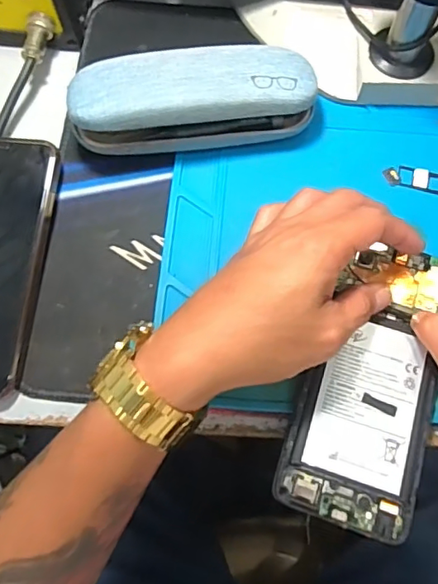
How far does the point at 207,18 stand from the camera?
38.0cm

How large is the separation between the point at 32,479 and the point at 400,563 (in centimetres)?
31.3

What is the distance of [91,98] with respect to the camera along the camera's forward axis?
12.19 inches

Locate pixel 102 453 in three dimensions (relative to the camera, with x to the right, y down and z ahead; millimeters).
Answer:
(-53, 72, 258)

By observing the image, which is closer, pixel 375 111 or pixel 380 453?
pixel 380 453

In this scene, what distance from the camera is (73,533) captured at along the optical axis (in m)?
0.267

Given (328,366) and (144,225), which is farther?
(144,225)

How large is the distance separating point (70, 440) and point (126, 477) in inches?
1.26

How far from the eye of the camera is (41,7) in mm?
345

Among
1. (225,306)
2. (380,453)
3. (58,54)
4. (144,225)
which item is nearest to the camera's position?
(225,306)

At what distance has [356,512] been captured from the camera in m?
0.295

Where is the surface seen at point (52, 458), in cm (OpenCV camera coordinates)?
(-7.9, 7.7, 27.0)

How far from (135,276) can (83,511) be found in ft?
0.434

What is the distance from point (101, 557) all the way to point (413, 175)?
0.946 feet

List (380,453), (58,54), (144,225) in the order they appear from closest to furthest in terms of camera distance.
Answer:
(380,453) → (144,225) → (58,54)

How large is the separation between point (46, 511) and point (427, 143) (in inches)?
12.33

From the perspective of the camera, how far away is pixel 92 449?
0.850ft

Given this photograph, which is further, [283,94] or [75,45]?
[75,45]

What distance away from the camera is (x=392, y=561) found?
447 millimetres

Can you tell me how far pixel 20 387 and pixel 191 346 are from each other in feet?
0.406

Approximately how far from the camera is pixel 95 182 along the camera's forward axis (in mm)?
354

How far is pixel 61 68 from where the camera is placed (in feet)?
1.256

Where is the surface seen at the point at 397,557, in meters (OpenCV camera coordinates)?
(0.142, 0.206, 0.447)
